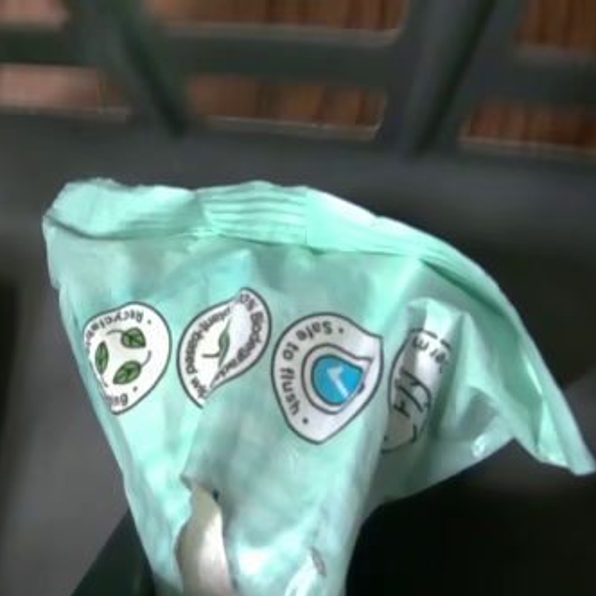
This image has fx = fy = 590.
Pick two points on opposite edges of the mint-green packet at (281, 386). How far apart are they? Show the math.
True size ~ 5.5 cm
Endpoints: (110, 442), (513, 312)
Size in pixels = sqrt((513 - 110)**2 + (442 - 312)**2) = 423 px
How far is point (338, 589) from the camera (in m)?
0.06
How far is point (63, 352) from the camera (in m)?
0.11
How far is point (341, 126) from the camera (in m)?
0.08
